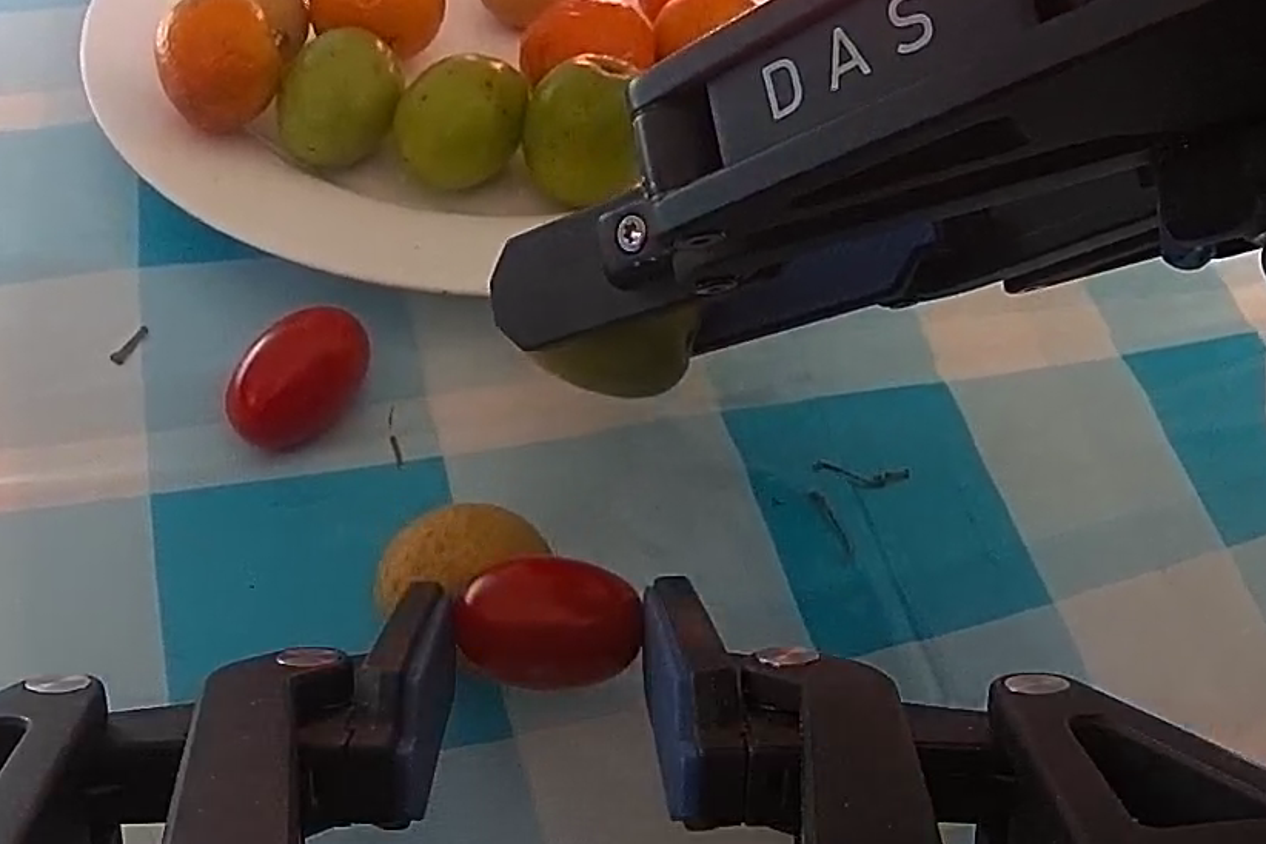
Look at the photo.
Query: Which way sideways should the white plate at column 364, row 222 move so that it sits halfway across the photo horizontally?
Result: right
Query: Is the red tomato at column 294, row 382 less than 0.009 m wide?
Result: no
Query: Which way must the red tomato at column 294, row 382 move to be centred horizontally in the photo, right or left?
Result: right
